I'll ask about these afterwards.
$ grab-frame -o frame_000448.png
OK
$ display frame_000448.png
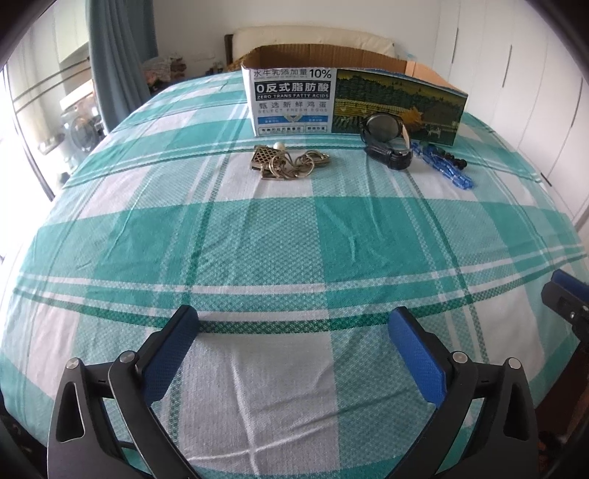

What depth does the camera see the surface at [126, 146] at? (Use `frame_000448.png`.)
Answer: 25.1 cm.
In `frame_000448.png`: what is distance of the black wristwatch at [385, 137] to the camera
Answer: 22.1 cm.
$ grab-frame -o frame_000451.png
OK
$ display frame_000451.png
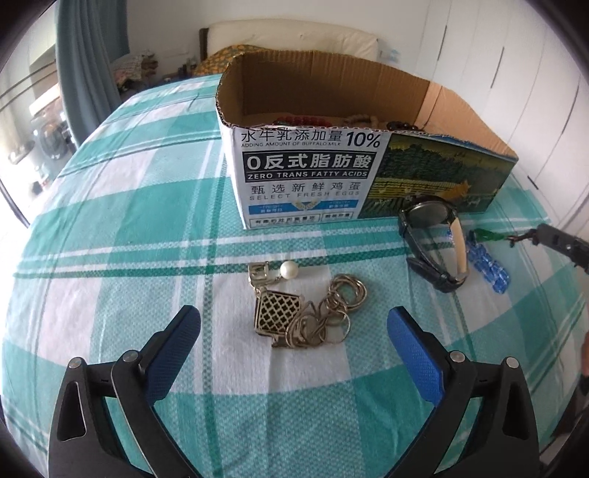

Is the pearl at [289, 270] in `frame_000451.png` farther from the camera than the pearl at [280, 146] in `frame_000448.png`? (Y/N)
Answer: N.
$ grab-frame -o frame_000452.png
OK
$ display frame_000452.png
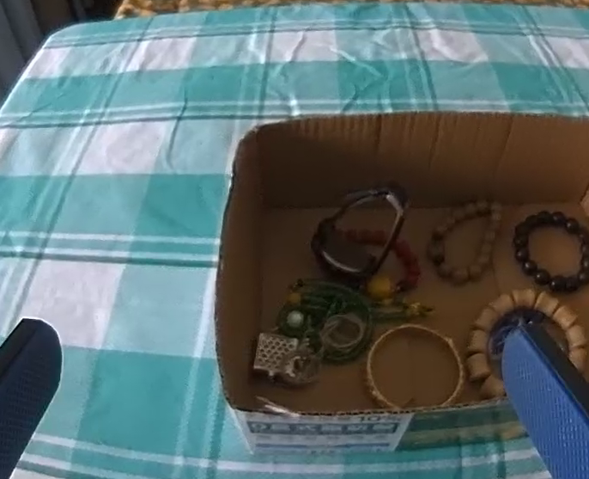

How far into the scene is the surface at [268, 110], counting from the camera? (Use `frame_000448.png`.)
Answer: 20.7 cm.
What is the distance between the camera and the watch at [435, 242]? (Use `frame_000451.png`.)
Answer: 16.6 cm.
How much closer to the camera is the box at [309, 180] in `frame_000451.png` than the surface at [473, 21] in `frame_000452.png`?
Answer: 48.3 cm.
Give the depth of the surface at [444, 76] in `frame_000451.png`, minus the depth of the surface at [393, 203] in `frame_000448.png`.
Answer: 131.5 cm.
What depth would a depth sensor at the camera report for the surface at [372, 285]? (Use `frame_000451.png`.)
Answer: 14.1 cm.
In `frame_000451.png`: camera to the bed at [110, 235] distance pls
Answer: 14.8 cm.
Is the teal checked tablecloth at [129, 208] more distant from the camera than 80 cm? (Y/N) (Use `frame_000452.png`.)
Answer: N.
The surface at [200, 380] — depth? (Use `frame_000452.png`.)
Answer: 33.7 cm.
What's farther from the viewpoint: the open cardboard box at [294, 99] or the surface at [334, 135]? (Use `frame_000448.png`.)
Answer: The surface at [334, 135].
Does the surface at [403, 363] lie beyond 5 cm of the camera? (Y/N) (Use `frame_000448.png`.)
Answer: Y.
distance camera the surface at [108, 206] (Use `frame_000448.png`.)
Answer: 16.8 cm.
